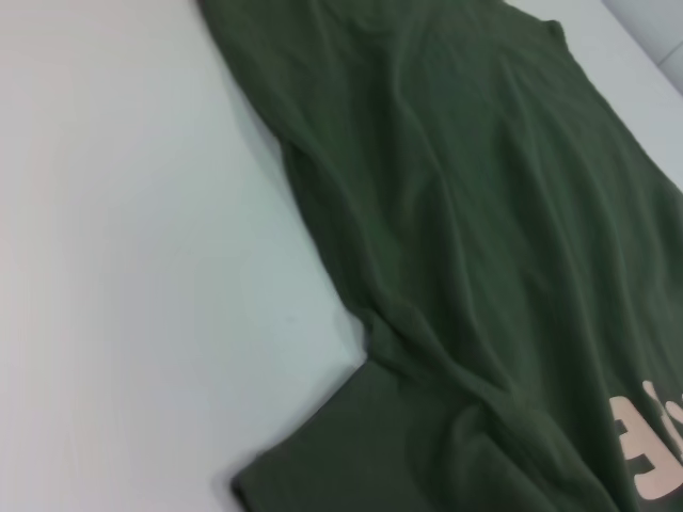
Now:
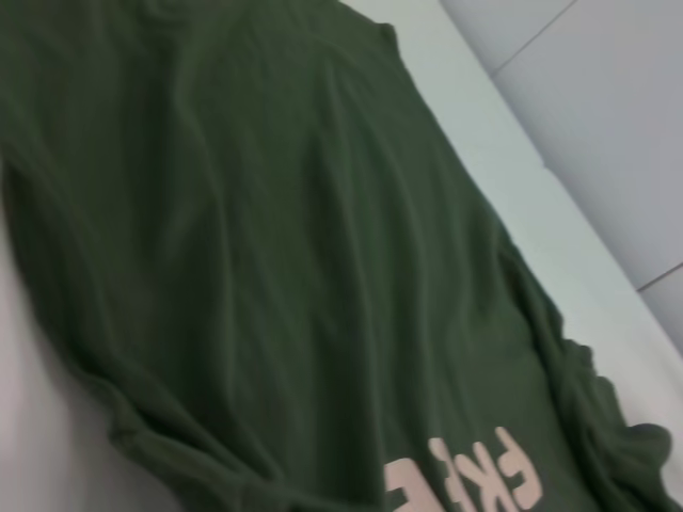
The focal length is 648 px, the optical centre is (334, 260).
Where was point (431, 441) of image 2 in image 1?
[645, 383]
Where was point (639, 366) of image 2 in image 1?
out of view
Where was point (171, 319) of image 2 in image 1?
[417, 263]
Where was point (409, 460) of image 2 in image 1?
[624, 398]
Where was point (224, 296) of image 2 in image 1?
[455, 246]
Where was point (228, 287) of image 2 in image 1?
[457, 239]
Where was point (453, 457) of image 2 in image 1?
[662, 401]
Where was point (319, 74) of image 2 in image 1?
[498, 69]
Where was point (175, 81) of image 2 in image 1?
[391, 80]
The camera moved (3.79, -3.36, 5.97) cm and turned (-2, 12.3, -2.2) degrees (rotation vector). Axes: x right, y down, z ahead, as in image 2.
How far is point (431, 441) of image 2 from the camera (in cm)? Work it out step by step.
Match in image 1: (645, 383)
Lens distortion: small
Corrected for the turn = (645, 383) rotated by (2, -12.3, 2.2) degrees = (482, 360)
Disparity in y = 360 - 441 = -81 px
Pixels from centre = 360 - 260 = 100 px
Depth = (focal length * move down - pixels from centre * move ahead) / disparity = (648 * (-3.36) - 100 * 5.97) / (-81) = (-2177.28 - 597) / (-81) = -2774.28 / (-81) = 34.3 cm
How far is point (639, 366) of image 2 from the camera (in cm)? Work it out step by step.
Match in image 1: out of view, so can't triangulate
Depth by eye ~ 68.8 cm
